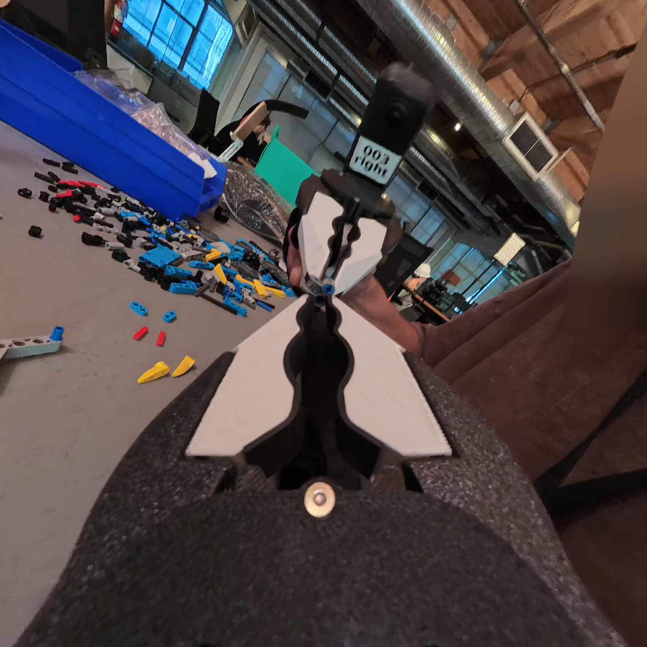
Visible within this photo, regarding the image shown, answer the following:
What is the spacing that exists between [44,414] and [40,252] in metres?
0.161

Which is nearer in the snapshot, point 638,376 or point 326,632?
point 326,632

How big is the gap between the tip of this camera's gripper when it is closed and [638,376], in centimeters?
27.1

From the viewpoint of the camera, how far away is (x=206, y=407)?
74 millimetres

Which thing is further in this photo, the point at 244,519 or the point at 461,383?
the point at 461,383

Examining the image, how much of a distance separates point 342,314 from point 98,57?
0.899 m

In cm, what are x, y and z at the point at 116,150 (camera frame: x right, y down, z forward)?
(-29.4, -24.6, 38.6)

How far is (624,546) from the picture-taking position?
171 millimetres

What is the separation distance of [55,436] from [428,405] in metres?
0.181

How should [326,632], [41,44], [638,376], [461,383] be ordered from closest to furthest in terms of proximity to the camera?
[326,632] → [638,376] → [461,383] → [41,44]

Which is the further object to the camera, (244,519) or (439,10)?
(439,10)

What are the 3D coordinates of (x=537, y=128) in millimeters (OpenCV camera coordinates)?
(2403, -2187, 3046)

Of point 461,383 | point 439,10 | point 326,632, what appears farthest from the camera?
point 439,10

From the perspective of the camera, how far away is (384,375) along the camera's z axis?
85 millimetres

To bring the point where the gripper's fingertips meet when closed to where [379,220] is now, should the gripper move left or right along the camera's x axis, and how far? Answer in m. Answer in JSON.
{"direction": "right", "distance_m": 0.047}

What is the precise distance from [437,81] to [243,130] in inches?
114.16

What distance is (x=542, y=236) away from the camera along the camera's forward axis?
4855 millimetres

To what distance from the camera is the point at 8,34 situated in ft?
1.032

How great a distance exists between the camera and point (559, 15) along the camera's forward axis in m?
2.306

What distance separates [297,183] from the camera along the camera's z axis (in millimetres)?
1317

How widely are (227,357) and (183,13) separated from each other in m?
7.318

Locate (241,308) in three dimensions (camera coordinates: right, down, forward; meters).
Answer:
(-0.104, -0.019, 0.343)

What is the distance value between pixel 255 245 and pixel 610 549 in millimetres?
637

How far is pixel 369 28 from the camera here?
379.1 centimetres

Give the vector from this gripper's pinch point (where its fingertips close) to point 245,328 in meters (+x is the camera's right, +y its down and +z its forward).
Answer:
(-0.094, 0.020, 0.177)

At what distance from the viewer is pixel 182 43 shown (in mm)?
4760

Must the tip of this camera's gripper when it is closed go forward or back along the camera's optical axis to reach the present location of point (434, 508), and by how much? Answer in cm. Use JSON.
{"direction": "back", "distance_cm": 10.2}
